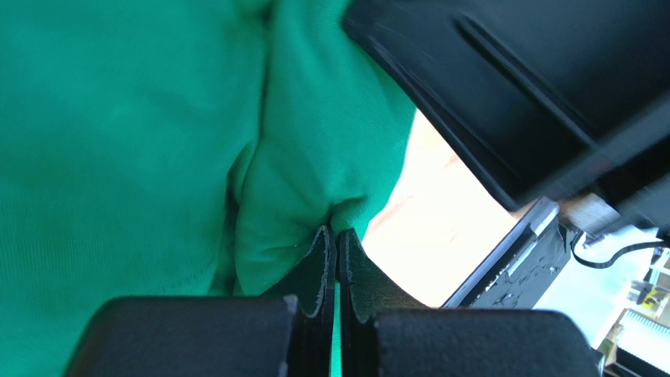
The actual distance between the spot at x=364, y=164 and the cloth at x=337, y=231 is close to 2.9 cm.
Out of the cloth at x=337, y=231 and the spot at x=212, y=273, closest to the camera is the cloth at x=337, y=231.
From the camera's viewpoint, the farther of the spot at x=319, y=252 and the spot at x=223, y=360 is the spot at x=319, y=252.
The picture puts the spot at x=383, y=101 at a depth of 13.4 cm.
